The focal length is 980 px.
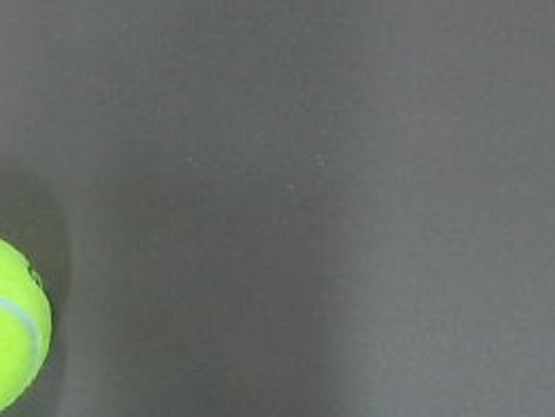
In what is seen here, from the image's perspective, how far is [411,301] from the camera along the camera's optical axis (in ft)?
1.22

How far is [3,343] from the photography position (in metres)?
0.33

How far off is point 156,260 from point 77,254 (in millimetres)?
31

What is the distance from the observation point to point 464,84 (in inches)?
14.27

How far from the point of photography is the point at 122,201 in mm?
381

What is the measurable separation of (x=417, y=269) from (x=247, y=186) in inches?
2.81

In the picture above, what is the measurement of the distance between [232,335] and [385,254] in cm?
6.6

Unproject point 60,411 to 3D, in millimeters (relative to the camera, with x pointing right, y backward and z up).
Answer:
(-84, -391, -79)

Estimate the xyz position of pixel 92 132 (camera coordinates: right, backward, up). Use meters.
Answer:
(-0.072, -0.380, 0.029)

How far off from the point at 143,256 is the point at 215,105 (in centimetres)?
6.5

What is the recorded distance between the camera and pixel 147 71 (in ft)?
1.23

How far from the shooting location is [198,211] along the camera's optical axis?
0.38m

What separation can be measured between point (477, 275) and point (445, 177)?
0.04m

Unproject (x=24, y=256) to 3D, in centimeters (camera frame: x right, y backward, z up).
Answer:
(-9.9, -38.7, -1.8)

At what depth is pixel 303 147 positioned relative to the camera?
37.1 cm

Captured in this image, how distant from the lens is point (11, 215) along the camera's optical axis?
0.39 m

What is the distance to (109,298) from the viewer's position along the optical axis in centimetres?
38.5

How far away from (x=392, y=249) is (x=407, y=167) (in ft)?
0.10
